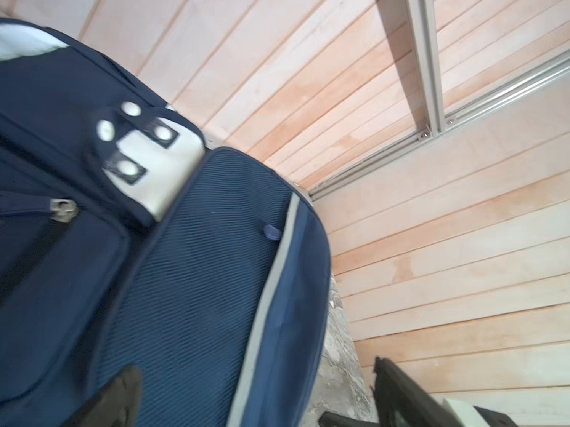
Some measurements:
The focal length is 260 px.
<question>Pulling the bag located at (102, 246) toward the side edge of the photo it's farthest from: right or left?</question>
<answer>right</answer>
<question>Does moving the zip slider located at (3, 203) to the image centre require decreasing its x-coordinate?</question>
<answer>no</answer>
<question>After a vertical cut through the gripper's center, which piece, left or right, should I keep to hold on to the zip slider?</question>
<answer>left</answer>
<question>Sliding the camera sideways to centre the bag located at (102, 246), which way should it move, left or right?</question>
<answer>left</answer>
